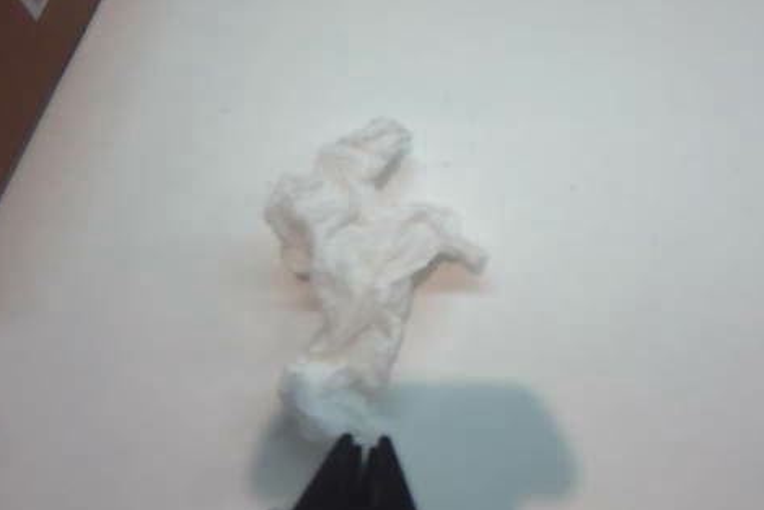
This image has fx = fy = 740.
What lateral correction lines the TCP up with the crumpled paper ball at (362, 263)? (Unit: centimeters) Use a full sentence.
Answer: Seen from the wrist camera, the crumpled paper ball at (362, 263) is offset from the fingertips by 1.4 cm left.
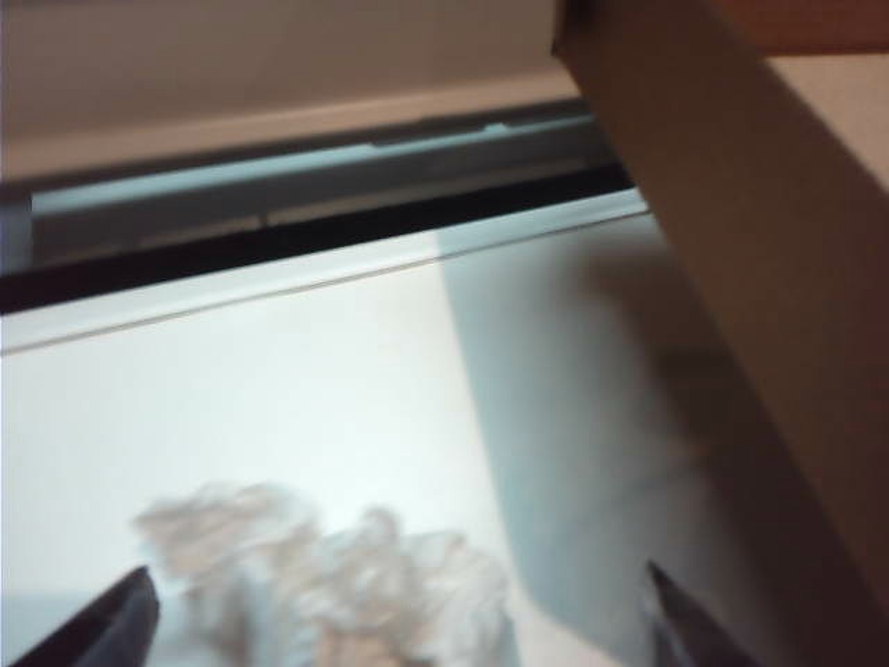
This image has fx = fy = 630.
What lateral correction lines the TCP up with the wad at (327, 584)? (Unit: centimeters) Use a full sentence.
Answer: Seen from the wrist camera, the wad at (327, 584) is offset from the fingertips by 2.1 cm left.
